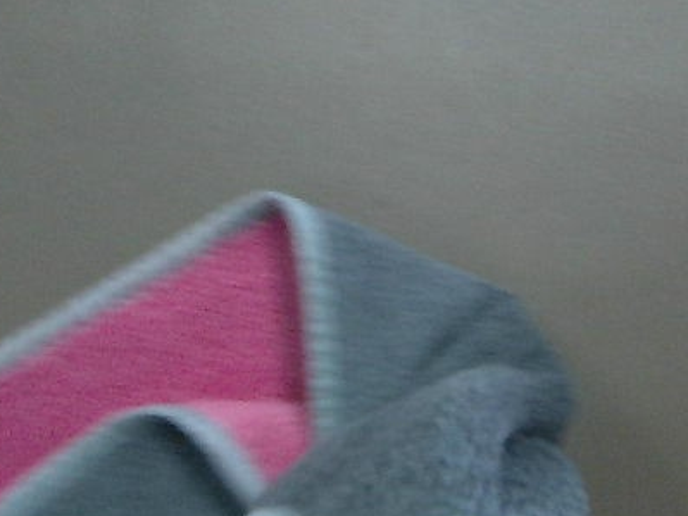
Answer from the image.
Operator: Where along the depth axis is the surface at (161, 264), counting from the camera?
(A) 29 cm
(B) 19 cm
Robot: (B) 19 cm
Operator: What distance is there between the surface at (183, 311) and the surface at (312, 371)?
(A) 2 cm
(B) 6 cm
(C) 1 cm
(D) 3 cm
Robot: (D) 3 cm
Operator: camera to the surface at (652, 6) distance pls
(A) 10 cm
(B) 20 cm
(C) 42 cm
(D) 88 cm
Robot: (B) 20 cm
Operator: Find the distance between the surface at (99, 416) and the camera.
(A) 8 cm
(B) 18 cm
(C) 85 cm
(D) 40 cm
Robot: (B) 18 cm
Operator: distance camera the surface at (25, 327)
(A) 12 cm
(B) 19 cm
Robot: (B) 19 cm
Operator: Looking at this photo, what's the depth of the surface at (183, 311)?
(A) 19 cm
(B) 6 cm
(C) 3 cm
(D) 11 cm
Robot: (A) 19 cm
